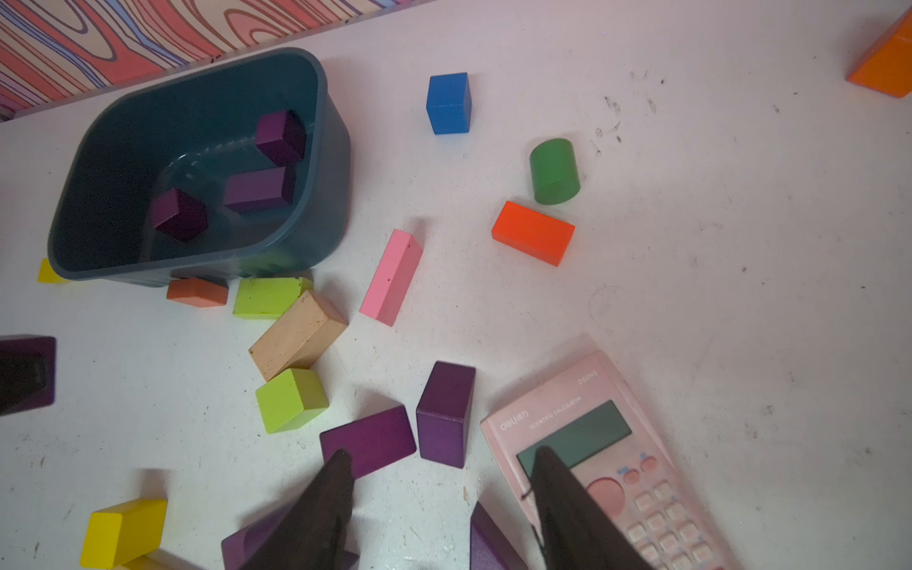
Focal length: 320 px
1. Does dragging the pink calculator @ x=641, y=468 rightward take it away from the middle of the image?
yes
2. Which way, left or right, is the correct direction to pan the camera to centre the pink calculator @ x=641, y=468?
right
